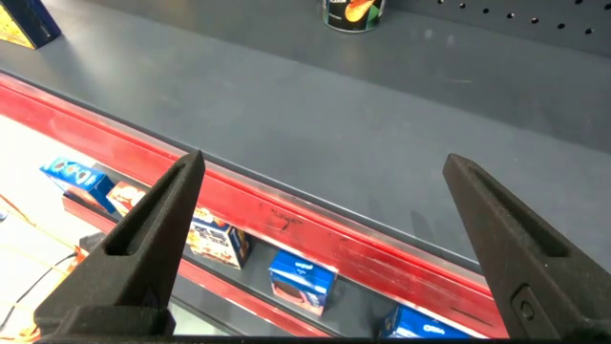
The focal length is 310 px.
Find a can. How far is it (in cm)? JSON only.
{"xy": [350, 15], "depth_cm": 31.8}
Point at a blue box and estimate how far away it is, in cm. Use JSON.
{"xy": [302, 280], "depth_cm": 39.8}
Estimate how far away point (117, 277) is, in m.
0.068
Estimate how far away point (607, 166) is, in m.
0.220
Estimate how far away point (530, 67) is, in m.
0.285
